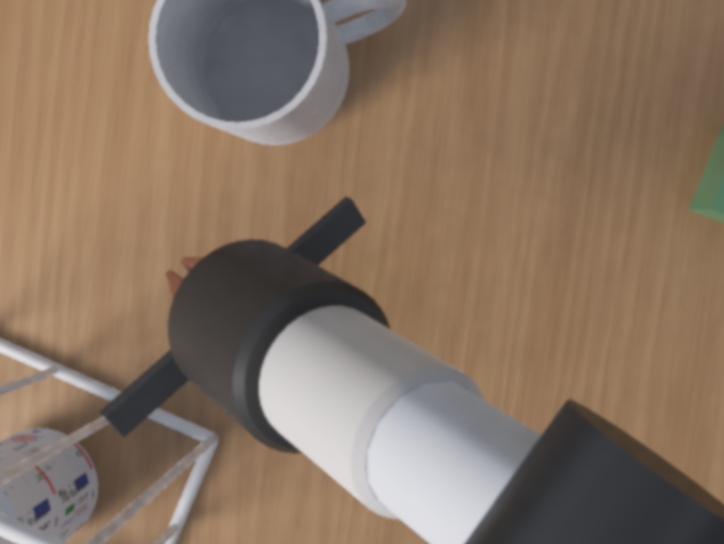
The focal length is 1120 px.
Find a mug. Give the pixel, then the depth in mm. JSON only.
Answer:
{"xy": [258, 44], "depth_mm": 590}

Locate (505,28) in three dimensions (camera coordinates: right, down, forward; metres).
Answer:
(0.075, -0.127, 0.583)

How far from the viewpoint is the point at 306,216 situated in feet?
1.955

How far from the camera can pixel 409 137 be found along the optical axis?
589 millimetres

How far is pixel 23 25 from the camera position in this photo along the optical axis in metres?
0.605

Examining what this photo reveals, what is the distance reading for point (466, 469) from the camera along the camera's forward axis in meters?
0.286

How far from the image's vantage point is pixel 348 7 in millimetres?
500

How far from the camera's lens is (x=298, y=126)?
1.780 feet

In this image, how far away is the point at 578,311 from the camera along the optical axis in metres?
0.586

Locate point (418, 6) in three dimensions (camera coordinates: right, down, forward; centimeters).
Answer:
(3.0, -13.9, 58.6)

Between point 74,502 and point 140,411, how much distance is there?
0.174 metres

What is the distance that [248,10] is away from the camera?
590 millimetres

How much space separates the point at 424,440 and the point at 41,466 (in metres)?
0.310
